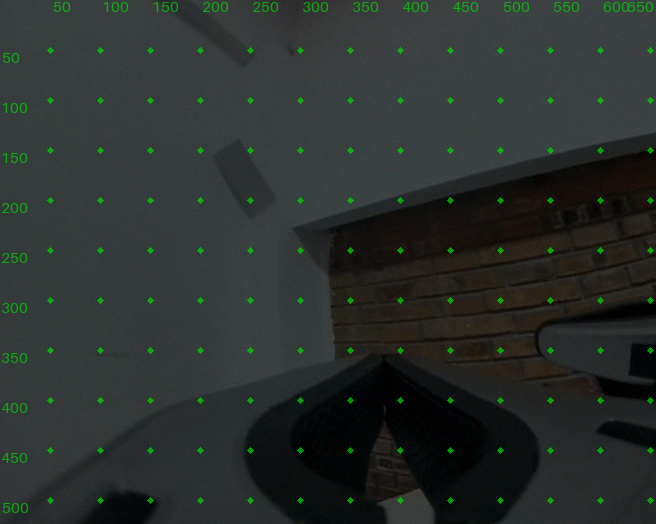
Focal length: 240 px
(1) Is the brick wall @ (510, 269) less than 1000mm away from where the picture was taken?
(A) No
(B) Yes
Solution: B
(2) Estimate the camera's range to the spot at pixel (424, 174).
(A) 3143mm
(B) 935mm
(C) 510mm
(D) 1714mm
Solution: C
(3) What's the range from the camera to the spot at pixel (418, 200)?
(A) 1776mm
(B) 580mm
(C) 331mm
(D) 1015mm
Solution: B
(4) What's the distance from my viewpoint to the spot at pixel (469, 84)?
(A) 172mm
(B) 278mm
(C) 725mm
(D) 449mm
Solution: D
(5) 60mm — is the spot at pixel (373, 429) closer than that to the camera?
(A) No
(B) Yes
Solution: A
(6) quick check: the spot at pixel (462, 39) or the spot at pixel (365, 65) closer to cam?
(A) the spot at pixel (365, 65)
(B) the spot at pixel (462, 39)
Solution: B
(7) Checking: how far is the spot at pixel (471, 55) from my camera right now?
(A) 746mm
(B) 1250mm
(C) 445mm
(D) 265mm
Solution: C
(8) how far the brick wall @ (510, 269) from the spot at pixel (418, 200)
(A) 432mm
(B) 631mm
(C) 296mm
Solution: C
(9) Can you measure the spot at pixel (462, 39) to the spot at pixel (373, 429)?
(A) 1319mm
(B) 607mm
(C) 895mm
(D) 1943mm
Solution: C
